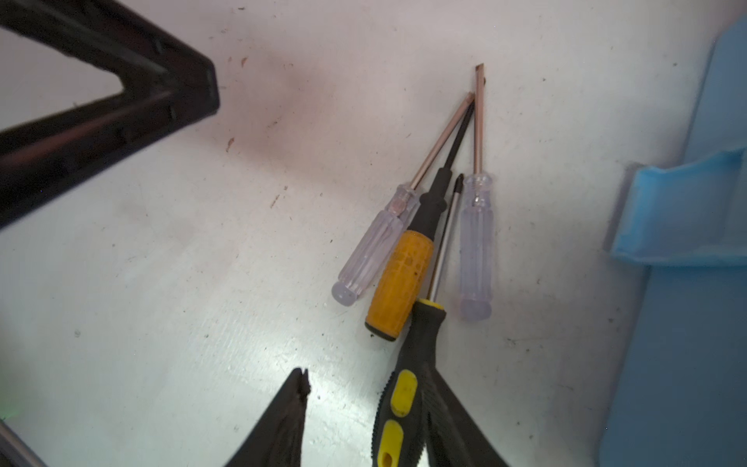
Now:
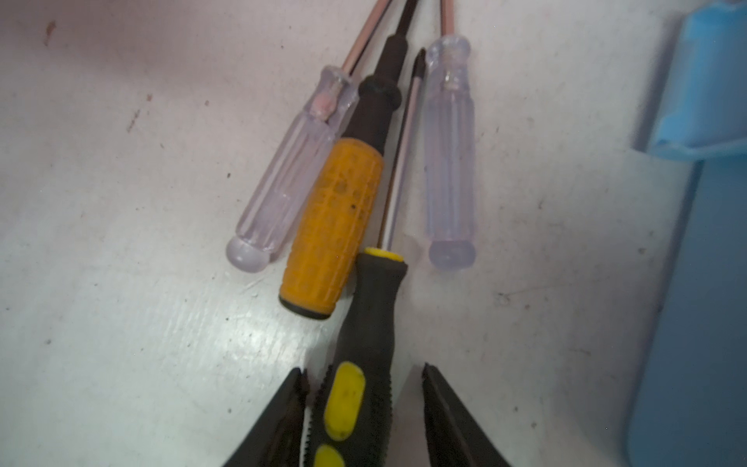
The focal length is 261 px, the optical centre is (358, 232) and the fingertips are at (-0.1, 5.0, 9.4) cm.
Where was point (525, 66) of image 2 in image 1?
[529, 190]
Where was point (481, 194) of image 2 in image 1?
[497, 270]
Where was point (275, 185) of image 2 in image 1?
[364, 253]
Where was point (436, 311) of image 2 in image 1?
[464, 346]
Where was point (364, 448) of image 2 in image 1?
[416, 425]
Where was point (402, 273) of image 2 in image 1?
[442, 317]
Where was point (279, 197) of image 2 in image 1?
[366, 260]
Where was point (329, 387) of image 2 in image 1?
[393, 384]
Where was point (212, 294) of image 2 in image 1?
[314, 316]
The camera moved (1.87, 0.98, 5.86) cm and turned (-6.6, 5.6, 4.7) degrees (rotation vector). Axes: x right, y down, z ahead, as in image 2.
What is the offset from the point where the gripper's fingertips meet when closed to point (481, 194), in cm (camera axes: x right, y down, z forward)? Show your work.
In image 1: (497, 270)
Lens distortion: small, but non-square pixels can throw off triangulation
Depth ≈ 9.9 cm
Right of the camera = (x − centre x) × depth / focal length = (481 − 358) × 9.9 / 261 = 4.7 cm
Down from the camera = (y − centre y) × depth / focal length = (194 − 232) × 9.9 / 261 = -1.4 cm
Offset = (right, down, depth) − fingertips = (4.7, -1.4, 9.9) − (-0.1, 5.0, 9.4) = (4.8, -6.4, 0.5) cm
Between the fingers? no
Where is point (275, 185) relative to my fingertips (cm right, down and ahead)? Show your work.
In image 1: (364, 253)
Lens distortion: small
Corrected for the turn = (364, 253) rotated by (6.6, -5.6, -4.7) degrees = (339, 223)
Disparity in x = 339 − 275 = 64 px
Pixels from centre = 339 − 358 = -19 px
Depth = (focal length × move right − pixels from centre × move ahead) / disparity = (261 × 1.87 − (-19) × 5.86) / 64 = (488.07 − (-111.34)) / 64 = 599.41 / 64 = 9.4 cm
Right of the camera = (x − centre x) × depth / focal length = (275 − 358) × 9.4 / 261 = -3.0 cm
Down from the camera = (y − centre y) × depth / focal length = (185 − 232) × 9.4 / 261 = -1.7 cm
Offset = (right, down, depth) − fingertips = (-3.0, -1.7, 9.4) − (-0.1, 5.0, 9.4) = (-2.9, -6.7, 0.0) cm
Between the fingers? no
